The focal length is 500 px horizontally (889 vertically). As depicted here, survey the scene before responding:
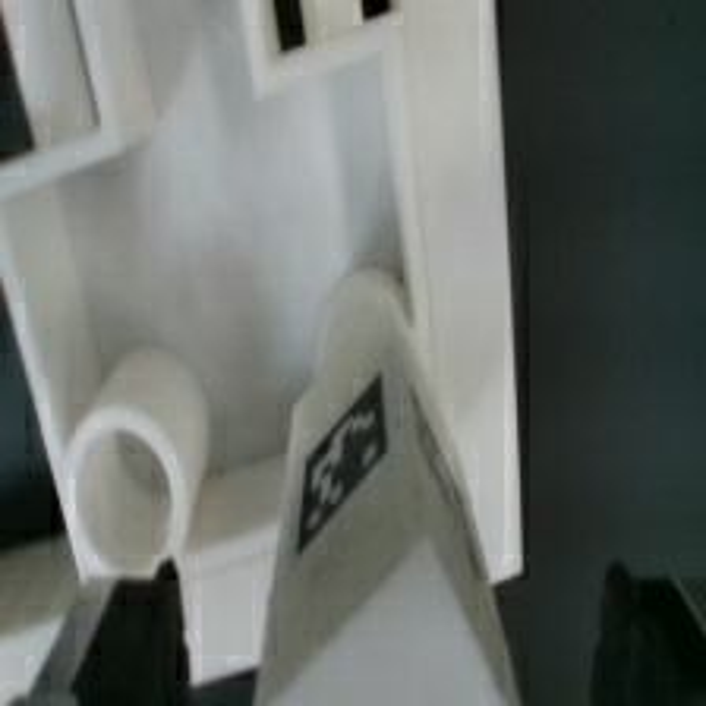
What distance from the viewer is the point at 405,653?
0.070 metres

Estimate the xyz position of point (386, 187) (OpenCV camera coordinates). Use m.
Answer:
(0.008, -0.027, 0.147)

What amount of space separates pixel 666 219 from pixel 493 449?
0.072m

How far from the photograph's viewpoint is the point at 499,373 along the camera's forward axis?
13.1 cm

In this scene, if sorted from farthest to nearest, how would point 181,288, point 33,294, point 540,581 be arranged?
point 540,581
point 181,288
point 33,294

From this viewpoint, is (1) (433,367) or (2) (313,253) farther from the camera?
(2) (313,253)

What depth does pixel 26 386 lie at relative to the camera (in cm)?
15.6

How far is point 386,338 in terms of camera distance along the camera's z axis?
0.113 meters

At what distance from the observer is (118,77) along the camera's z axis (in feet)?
0.400

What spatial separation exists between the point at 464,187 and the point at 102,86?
86 mm

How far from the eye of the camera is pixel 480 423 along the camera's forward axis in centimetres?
13.3

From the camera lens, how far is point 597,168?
0.150 meters

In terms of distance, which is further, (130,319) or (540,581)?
(540,581)

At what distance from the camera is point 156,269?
0.491ft

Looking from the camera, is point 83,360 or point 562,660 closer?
point 83,360

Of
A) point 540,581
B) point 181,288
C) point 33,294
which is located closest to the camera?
point 33,294

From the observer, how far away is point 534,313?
0.158 meters

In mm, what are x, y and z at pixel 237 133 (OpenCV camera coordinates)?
(-34, -34, 143)

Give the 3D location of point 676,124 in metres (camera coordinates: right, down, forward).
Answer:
(0.095, -0.037, 0.149)

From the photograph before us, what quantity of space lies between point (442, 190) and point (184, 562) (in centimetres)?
9.2

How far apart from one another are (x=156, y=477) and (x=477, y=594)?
118 millimetres

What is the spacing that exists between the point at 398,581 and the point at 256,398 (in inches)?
3.87

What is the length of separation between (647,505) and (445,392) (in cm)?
9.2
